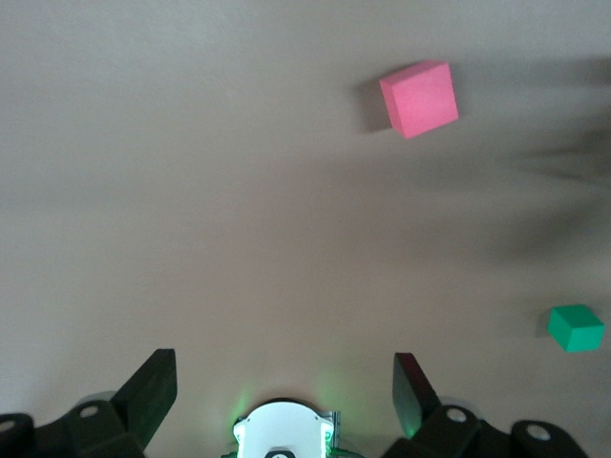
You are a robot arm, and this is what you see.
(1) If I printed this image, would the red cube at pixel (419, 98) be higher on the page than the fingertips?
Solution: Yes
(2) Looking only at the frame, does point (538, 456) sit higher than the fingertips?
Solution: No
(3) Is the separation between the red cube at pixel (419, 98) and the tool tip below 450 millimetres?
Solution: Yes
